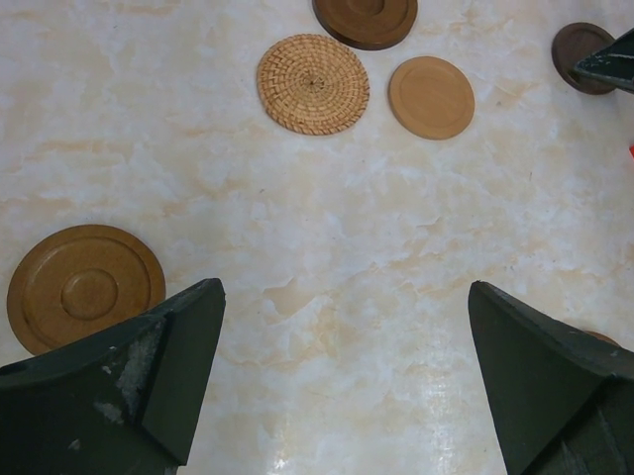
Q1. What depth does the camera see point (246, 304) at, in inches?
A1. 14.1in from the camera.

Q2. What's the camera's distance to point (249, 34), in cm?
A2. About 41.6cm from the camera.

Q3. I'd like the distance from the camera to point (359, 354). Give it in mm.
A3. That's 358mm.

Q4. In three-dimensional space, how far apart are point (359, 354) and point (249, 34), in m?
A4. It's about 0.317m.

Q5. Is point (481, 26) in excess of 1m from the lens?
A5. No

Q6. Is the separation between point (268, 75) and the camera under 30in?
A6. Yes

